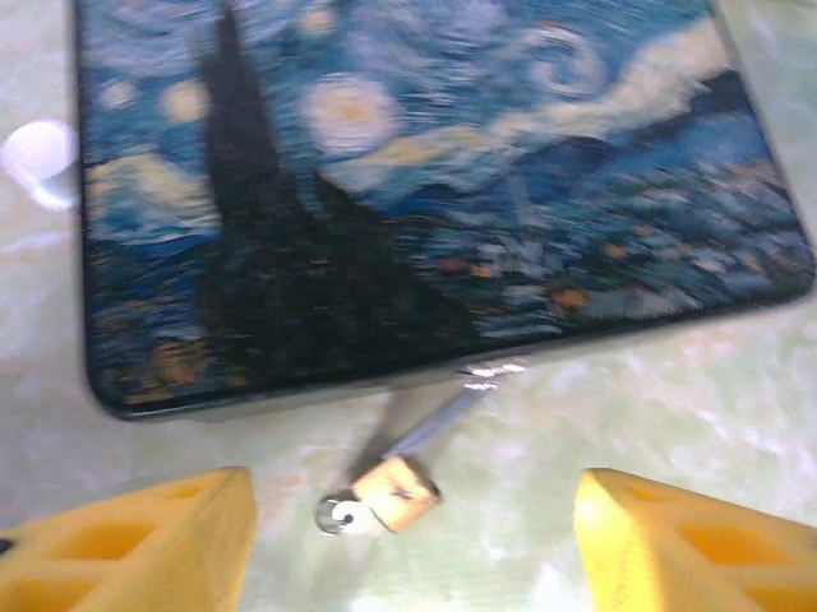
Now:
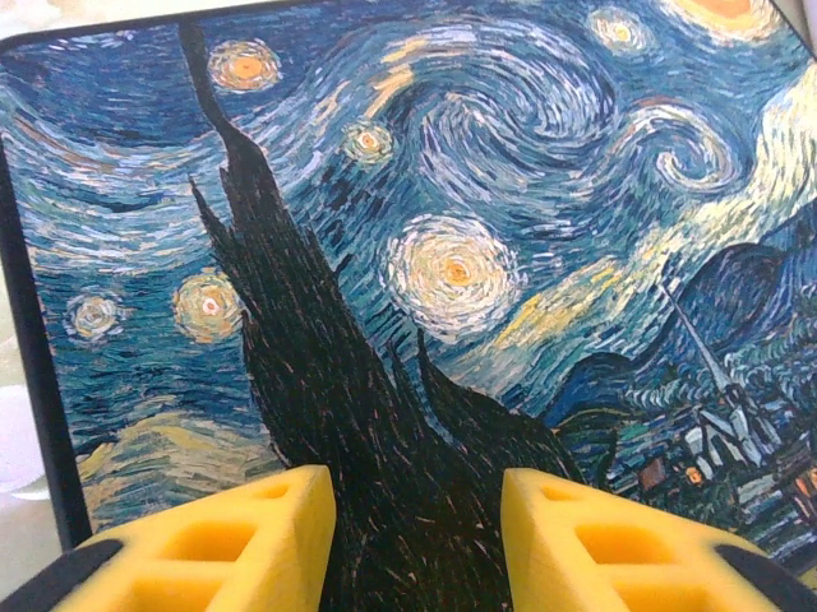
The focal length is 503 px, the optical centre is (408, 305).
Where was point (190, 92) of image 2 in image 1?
out of view
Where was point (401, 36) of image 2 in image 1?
out of view
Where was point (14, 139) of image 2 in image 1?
out of view
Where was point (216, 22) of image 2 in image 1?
out of view
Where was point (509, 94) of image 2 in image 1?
out of view
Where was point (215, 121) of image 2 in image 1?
out of view
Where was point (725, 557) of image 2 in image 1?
on the gripper
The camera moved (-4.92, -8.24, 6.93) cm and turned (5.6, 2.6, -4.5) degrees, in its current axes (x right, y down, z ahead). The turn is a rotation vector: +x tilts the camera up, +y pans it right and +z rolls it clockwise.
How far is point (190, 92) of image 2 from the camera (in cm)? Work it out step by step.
Match in image 1: out of view, so can't triangulate
Depth by eye ≈ 12.6 cm
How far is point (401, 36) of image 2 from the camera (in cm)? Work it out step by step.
Match in image 1: out of view, so can't triangulate
Depth by eye ≈ 14.1 cm
